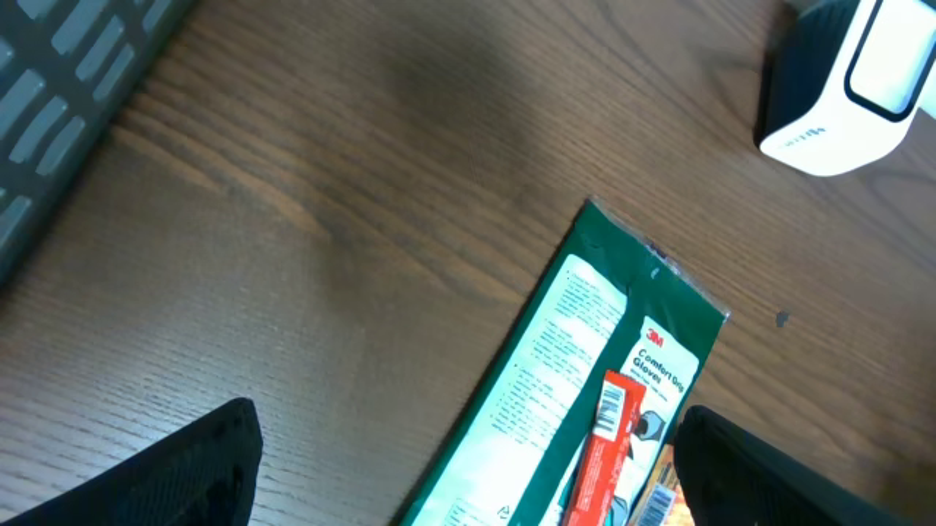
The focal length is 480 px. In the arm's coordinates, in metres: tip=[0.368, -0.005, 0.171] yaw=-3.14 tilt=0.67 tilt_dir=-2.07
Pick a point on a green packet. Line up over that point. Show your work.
Green packet: pixel (616, 314)
Going straight down, the gripper lands at: (351, 361)
Error right in the picture ≈ 0.166 m
Error up in the picture ≈ 0.028 m
Picture right, in the arm's axes = (cos(yaw), sin(yaw)) = (cos(-3.14), sin(-3.14)) = (-1.000, -0.002)
Picture up, in the arm's axes = (-sin(yaw), cos(yaw)) = (0.002, -1.000)
Move = error right × picture right + error up × picture up = 0.166 × (-1.000, -0.002) + 0.028 × (0.002, -1.000) = (-0.166, -0.028) m
Target = tip + move = (0.368, -0.005) + (-0.166, -0.028) = (0.202, -0.033) m
Length of the move = √((-0.166)² + (-0.028)²) = 0.168 m
Lined up before moving (within 0.02 m)? 0.168 ≥ 0.02, so no
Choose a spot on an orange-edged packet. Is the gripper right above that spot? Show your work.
Orange-edged packet: pixel (622, 389)
Going straight down, the gripper lands at: (351, 361)
Error right in the picture ≈ 0.167 m
Error up in the picture ≈ -0.019 m
Picture right, in the arm's axes = (cos(yaw), sin(yaw)) = (cos(-3.14), sin(-3.14)) = (-1.000, -0.002)
Picture up, in the arm's axes = (-sin(yaw), cos(yaw)) = (0.002, -1.000)
Move = error right × picture right + error up × picture up = 0.167 × (-1.000, -0.002) + (-0.019) × (0.002, -1.000) = (-0.167, 0.019) m
Target = tip + move = (0.368, -0.005) + (-0.167, 0.019) = (0.201, 0.014) m
Length of the move = √((-0.167)² + 0.019²) = 0.168 m
Lined up (within 0.02 m)? 0.168 ≥ 0.02, so no
